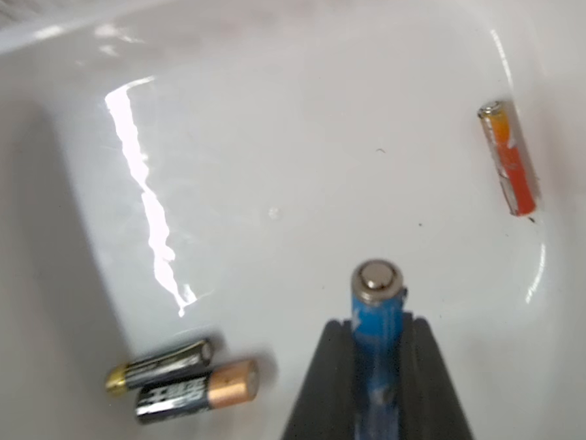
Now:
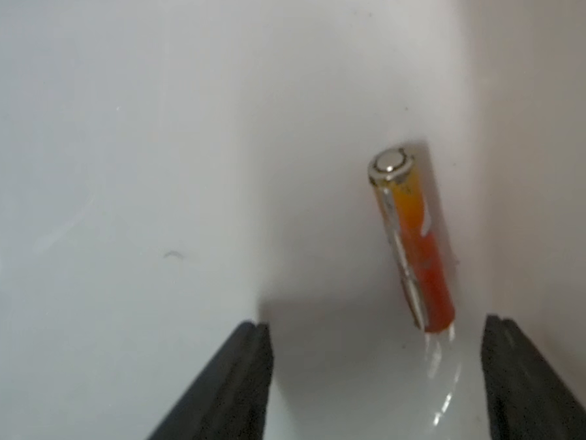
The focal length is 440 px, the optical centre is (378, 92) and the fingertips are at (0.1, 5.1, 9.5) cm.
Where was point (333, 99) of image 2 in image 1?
[460, 75]
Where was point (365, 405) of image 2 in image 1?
[482, 272]
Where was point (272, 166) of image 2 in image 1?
[429, 109]
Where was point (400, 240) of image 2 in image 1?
[496, 151]
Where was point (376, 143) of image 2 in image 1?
[484, 98]
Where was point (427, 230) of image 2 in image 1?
[512, 145]
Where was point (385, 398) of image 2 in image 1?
[494, 269]
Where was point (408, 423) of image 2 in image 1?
[511, 294]
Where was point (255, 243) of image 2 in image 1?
[420, 150]
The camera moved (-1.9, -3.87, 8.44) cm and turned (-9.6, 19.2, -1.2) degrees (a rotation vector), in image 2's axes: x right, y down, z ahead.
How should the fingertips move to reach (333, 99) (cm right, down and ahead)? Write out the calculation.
Match in image 1: (460, 75)
Lens distortion: small
Corrected for the turn = (460, 75) rotated by (9.6, -19.2, 1.2) degrees = (312, 0)
Shift in y = 0 - 99 = -99 px
Pixels from centre = 0 - 92 = -92 px
Depth = (focal length * move down - pixels from centre * move ahead) / shift = (440 * (-3.87) - (-92) * 8.44) / (-99) = (-1702.8 - (-776.48)) / (-99) = -926.32 / (-99) = 9.4 cm
Right of the camera = (x - centre x) * depth / focal length = (333 - 378) * 9.4 / 440 = -1.0 cm
Down from the camera = (y - centre y) * depth / focal length = (99 - 92) * 9.4 / 440 = 0.1 cm
Offset = (right, down, depth) - fingertips = (-1.0, 0.1, 9.4) - (0.1, 5.1, 9.5) = (-1.1, -5.0, -0.1) cm
Between the fingers? no
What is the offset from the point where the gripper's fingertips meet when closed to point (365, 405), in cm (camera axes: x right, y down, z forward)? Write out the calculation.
Match in image 1: (482, 272)
Lens distortion: small
Corrected for the turn = (482, 272) rotated by (9.6, -19.2, 1.2) degrees = (328, 188)
Shift in y = 188 - 405 = -217 px
Pixels from centre = 188 - 92 = 96 px
Depth = (focal length * move down - pixels from centre * move ahead) / shift = (440 * (-3.87) - 96 * 8.44) / (-217) = (-1702.8 - 810.24) / (-217) = -2513.04 / (-217) = 11.6 cm
Right of the camera: about -0.3 cm
Down from the camera: about 7.7 cm
Offset = (right, down, depth) - fingertips = (-0.3, 7.7, 11.6) - (0.1, 5.1, 9.5) = (-0.4, 2.6, 2.1) cm
Between the fingers? no
